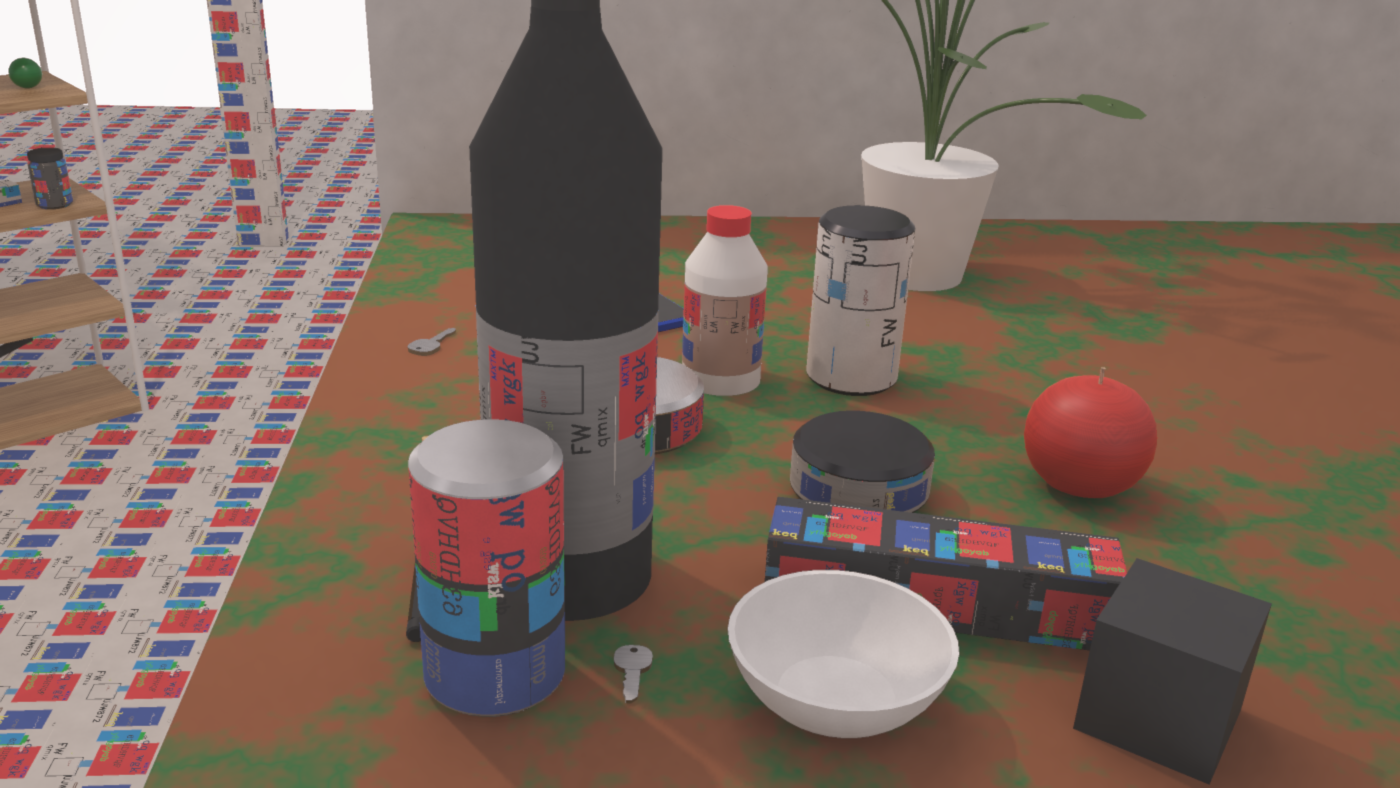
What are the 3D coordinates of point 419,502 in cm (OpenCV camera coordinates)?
(-11.8, 4.6, 52.5)

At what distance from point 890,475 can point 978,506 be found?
73 millimetres

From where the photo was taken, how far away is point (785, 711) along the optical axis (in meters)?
0.539

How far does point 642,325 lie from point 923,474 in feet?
0.744

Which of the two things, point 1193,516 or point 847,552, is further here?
point 1193,516

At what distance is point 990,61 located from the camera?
1.199 metres

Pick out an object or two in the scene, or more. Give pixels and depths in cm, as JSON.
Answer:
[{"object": "bowl", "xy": [842, 651], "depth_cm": 61.0}, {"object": "can", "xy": [859, 299], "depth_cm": 84.7}]

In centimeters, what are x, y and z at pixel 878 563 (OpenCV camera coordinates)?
(9.0, 8.5, 62.6)

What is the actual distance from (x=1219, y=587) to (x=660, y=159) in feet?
1.060

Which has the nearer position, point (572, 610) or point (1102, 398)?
point (572, 610)

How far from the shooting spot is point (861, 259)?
0.835 meters

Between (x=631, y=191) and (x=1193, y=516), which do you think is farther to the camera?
(x=1193, y=516)

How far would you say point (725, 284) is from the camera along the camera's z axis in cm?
83.9

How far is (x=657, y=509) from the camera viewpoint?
734 millimetres

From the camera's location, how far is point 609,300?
0.563m

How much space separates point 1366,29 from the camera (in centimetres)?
121.8

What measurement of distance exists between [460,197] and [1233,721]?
2.859ft

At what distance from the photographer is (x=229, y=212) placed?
12.468ft
